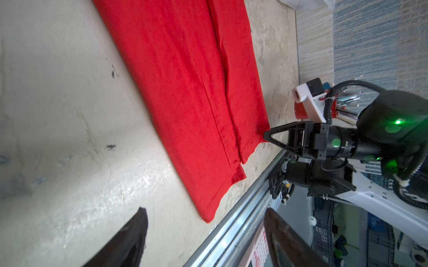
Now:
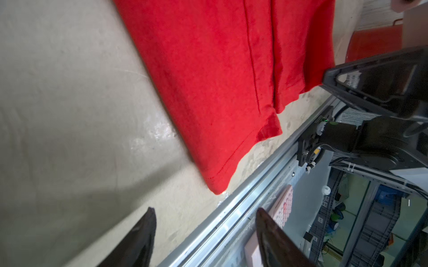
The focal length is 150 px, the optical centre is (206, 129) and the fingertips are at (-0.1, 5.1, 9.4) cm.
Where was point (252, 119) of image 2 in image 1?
[226, 170]
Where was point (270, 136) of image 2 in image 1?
[239, 180]
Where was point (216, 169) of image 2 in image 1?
[205, 205]
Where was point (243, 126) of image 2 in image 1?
[220, 176]
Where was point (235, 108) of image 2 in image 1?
[214, 166]
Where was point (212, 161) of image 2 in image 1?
[203, 200]
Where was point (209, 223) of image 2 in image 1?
[205, 248]
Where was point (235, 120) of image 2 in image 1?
[215, 173]
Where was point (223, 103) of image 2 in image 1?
[206, 165]
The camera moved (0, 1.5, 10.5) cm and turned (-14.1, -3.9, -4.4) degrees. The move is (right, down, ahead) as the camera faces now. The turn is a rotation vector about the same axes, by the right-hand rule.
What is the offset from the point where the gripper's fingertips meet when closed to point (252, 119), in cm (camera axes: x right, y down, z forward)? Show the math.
In image 1: (226, 170)
Lens distortion: small
Corrected for the turn = (226, 170) rotated by (14.1, 3.9, 4.4) degrees = (234, 134)
Shift in x = 234 - 252 = -18 px
Pixels from centre = 234 - 206 = 28 px
Depth = (focal length × move right - pixels from centre × move ahead) / shift = (150 × 0 - 28 × 10.5) / (-18) = (0 - 294) / (-18) = -294 / (-18) = 16.3 cm
Right of the camera = (x - centre x) × depth / focal length = (252 - 206) × 16.3 / 150 = 5.0 cm
Down from the camera = (y - centre y) × depth / focal length = (119 - 129) × 16.3 / 150 = -1.1 cm
From the fingertips = (right, down, depth) - fingertips = (5.0, -1.1, 16.3) - (-0.1, 5.1, 9.4) = (5.1, -6.2, 6.9) cm
Would the fingertips close on that exact spot? no
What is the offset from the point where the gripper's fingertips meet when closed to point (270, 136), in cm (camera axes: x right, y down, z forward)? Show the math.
In image 1: (239, 180)
Lens distortion: small
Corrected for the turn = (239, 180) rotated by (14.1, 3.9, 4.4) degrees = (245, 144)
Shift in x = 245 - 270 = -25 px
Pixels from centre = 245 - 206 = 39 px
Depth = (focal length × move right - pixels from centre × move ahead) / shift = (150 × 0 - 39 × 10.5) / (-25) = (0 - 409.5) / (-25) = -409.5 / (-25) = 16.4 cm
Right of the camera = (x - centre x) × depth / focal length = (270 - 206) × 16.4 / 150 = 7.0 cm
Down from the camera = (y - centre y) × depth / focal length = (136 - 129) × 16.4 / 150 = 0.8 cm
From the fingertips = (right, down, depth) - fingertips = (7.0, 0.8, 16.4) - (-0.1, 5.1, 9.4) = (7.1, -4.3, 7.0) cm
Would the fingertips close on that exact spot? no
